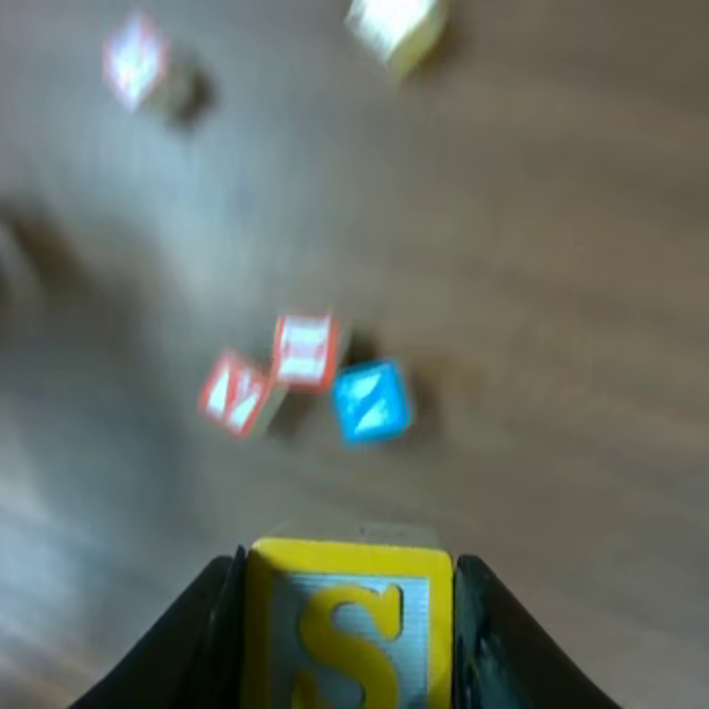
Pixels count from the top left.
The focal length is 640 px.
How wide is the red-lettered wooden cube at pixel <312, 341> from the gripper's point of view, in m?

It measures about 0.033 m.

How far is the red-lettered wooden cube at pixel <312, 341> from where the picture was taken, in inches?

11.7 in, roughly.

